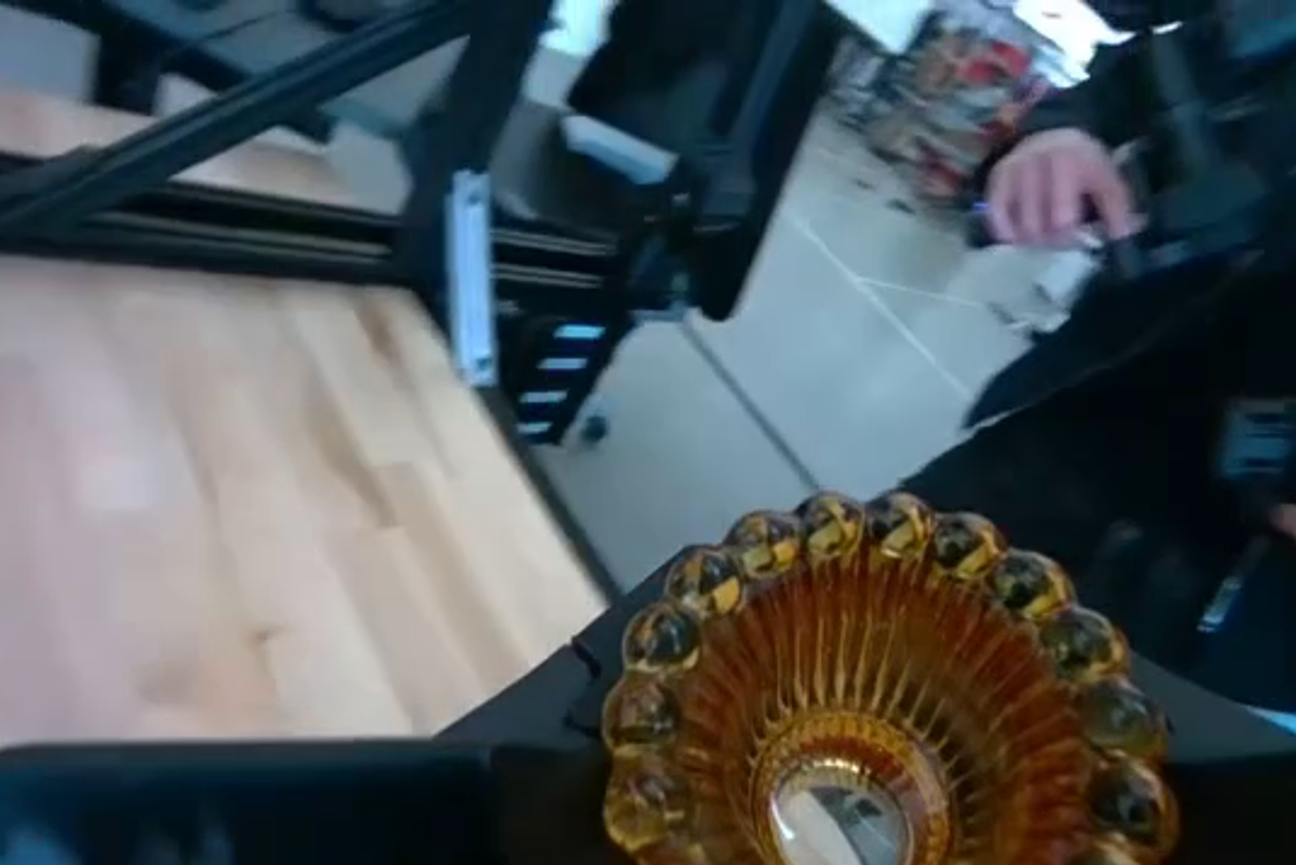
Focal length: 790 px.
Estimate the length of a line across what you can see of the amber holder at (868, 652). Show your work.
Physical span ≈ 4.4 cm
Opposite edges: (618, 683), (1130, 683)
Span in the image = 1130 - 618 = 512 px
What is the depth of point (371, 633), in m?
0.399
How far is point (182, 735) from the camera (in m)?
0.324
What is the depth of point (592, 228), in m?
0.783
